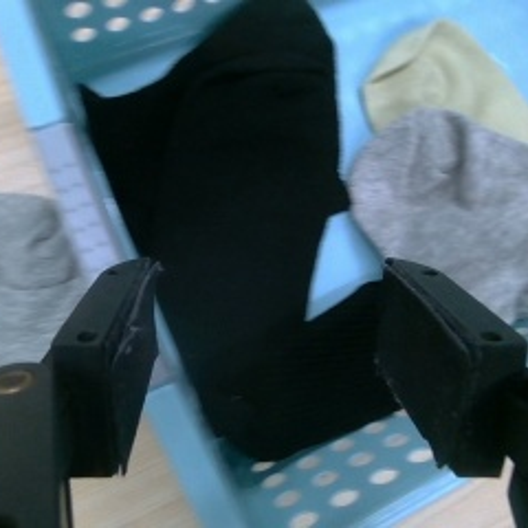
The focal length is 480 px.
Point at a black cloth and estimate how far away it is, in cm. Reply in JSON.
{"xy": [216, 141], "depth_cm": 20.7}
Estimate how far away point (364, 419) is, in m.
0.191
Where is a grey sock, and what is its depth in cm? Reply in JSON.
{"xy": [474, 205], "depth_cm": 20.7}
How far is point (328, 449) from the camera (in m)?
0.183
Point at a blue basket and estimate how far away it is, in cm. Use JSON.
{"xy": [106, 45], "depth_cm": 20.6}
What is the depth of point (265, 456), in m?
0.186
